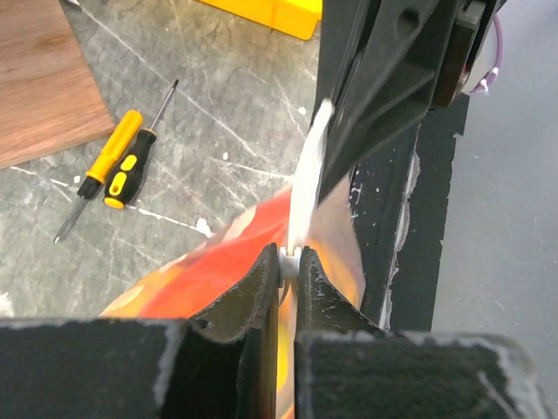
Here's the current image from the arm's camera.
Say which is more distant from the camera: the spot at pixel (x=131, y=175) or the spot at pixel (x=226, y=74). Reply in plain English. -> The spot at pixel (x=226, y=74) is the more distant one.
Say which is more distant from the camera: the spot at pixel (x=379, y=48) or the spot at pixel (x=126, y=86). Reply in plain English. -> The spot at pixel (x=126, y=86) is the more distant one.
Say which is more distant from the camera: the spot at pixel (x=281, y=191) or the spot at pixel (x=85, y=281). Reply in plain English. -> The spot at pixel (x=281, y=191) is the more distant one.
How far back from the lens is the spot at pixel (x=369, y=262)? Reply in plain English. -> About 15.3 inches.
